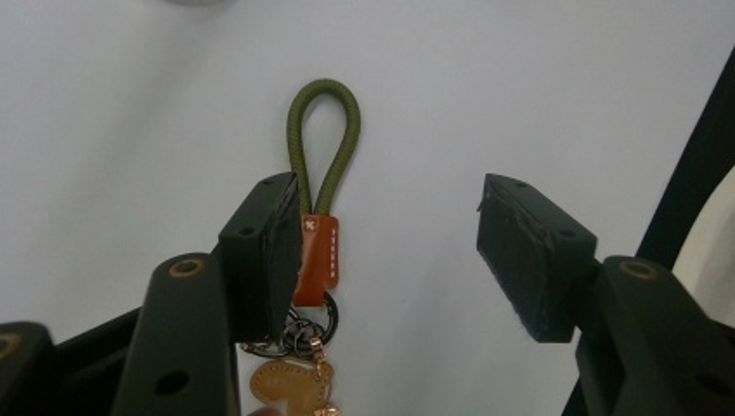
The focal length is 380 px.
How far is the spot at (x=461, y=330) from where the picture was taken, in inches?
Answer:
7.3 inches
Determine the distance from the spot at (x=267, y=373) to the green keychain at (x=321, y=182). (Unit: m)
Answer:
0.089 meters
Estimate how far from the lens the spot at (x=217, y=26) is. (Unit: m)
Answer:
0.181 meters
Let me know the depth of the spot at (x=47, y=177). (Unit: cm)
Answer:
16.2 centimeters
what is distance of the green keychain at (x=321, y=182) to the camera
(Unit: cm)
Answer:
18.1 centimeters
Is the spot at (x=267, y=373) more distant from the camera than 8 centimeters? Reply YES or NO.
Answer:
YES
